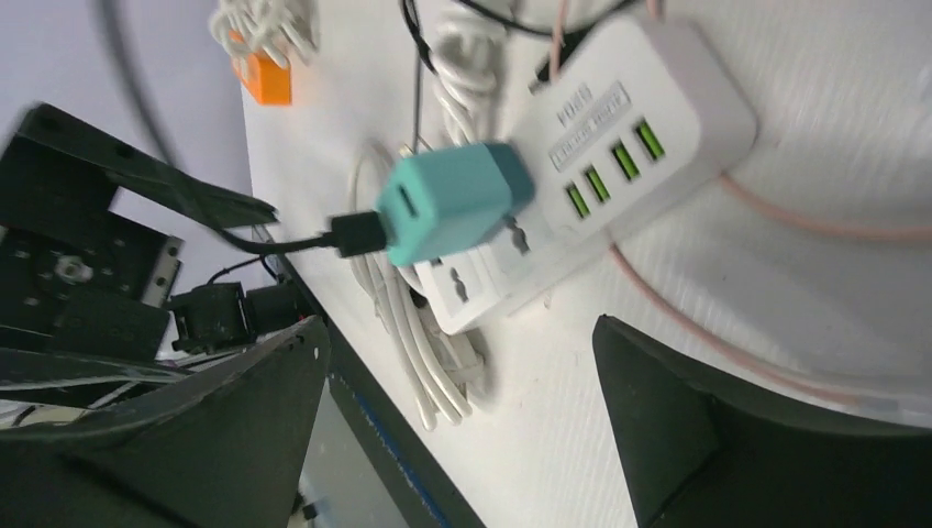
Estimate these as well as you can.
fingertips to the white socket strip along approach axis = 3 cm
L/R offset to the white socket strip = right: 5 cm
